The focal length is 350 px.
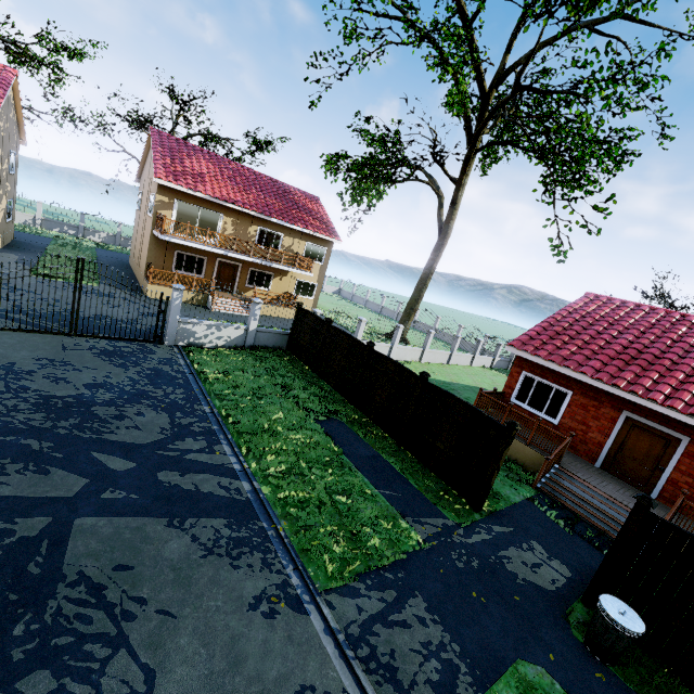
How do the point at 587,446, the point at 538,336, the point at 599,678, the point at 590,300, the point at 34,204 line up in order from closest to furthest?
1. the point at 599,678
2. the point at 587,446
3. the point at 538,336
4. the point at 590,300
5. the point at 34,204

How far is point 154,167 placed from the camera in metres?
20.5

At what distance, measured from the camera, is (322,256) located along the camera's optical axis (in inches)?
1125

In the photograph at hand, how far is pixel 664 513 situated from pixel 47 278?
28116 millimetres

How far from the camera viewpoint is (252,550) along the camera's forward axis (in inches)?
246

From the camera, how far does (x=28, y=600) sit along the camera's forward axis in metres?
4.54

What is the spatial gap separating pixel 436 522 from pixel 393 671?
3639 millimetres

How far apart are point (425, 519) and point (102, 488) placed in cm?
685

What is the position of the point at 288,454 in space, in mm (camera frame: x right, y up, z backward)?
(-1527, -2840, -9133)

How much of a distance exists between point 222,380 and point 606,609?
11.6 meters

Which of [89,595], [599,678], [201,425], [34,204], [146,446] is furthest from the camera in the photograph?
[34,204]

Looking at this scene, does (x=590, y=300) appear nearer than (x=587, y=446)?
No

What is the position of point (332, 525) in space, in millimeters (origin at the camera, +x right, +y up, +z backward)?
(-302, -3685, -7168)

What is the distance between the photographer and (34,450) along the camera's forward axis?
6.96 meters

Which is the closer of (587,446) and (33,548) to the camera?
(33,548)

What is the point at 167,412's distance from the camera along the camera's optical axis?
962cm

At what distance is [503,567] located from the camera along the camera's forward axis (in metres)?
7.46

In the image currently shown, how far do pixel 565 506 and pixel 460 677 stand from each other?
710 centimetres

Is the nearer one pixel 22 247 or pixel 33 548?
pixel 33 548

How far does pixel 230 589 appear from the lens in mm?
5453

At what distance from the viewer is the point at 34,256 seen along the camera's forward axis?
2212 centimetres

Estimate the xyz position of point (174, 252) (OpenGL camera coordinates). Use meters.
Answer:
(-11.16, 6.12, -22.39)

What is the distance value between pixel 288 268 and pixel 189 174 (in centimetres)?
837
